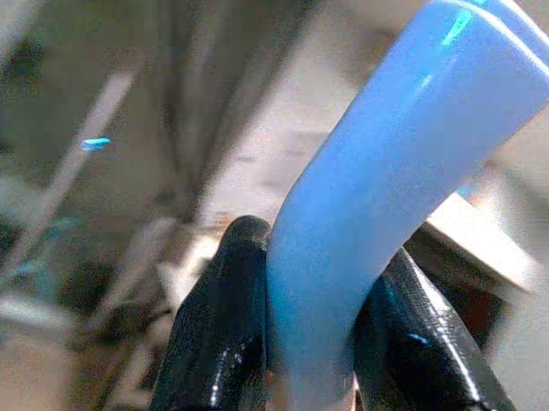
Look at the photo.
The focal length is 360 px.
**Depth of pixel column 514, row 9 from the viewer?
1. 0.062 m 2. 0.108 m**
1. 0.062 m

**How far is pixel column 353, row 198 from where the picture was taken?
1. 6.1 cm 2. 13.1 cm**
1. 6.1 cm

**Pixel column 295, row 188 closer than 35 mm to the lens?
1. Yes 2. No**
2. No

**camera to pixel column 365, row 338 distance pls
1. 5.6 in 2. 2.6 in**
2. 2.6 in

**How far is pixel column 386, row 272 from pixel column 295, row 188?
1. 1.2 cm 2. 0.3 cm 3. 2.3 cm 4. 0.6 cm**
3. 2.3 cm

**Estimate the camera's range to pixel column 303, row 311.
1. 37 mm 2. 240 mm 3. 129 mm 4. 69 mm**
4. 69 mm

